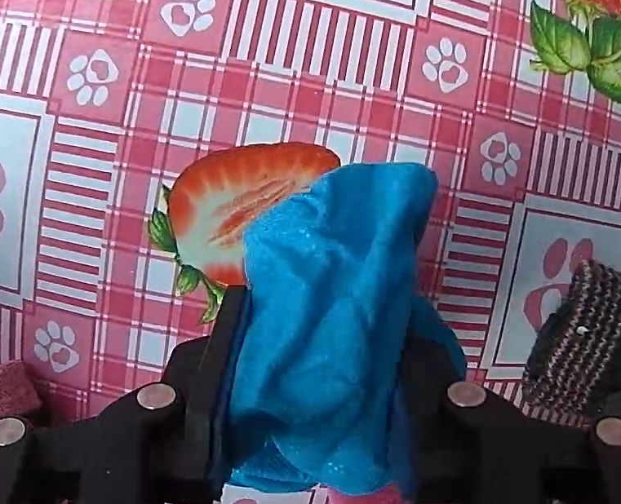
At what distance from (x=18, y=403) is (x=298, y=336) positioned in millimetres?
121

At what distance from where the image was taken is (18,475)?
2.32 inches

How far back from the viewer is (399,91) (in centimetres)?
16.6

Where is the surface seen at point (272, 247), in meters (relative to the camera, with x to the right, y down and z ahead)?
(-0.007, -0.001, 0.096)

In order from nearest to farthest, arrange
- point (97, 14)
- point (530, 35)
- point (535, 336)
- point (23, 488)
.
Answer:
1. point (23, 488)
2. point (97, 14)
3. point (530, 35)
4. point (535, 336)

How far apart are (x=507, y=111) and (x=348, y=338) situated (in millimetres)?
130

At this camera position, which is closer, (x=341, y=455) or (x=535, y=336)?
(x=341, y=455)

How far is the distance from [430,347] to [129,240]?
0.109m

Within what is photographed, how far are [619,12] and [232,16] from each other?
0.168m

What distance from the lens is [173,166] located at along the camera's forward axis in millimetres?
159

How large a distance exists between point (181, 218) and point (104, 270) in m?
0.033

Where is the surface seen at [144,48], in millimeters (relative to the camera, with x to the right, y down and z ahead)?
(-56, -66, 150)

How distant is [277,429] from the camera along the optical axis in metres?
0.083

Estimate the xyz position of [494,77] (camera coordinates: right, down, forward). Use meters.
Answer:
(0.069, -0.064, 0.170)

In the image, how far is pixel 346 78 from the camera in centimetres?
16.2

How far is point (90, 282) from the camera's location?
16.2cm

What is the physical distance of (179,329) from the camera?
17.0 cm

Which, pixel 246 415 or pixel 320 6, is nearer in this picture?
pixel 246 415

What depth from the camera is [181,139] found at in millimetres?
158

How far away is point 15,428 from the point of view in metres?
0.068

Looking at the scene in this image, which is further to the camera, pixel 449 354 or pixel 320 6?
pixel 320 6

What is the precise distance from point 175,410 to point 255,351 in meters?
0.018

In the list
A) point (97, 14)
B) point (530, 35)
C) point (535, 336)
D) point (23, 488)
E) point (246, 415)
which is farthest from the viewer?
point (535, 336)
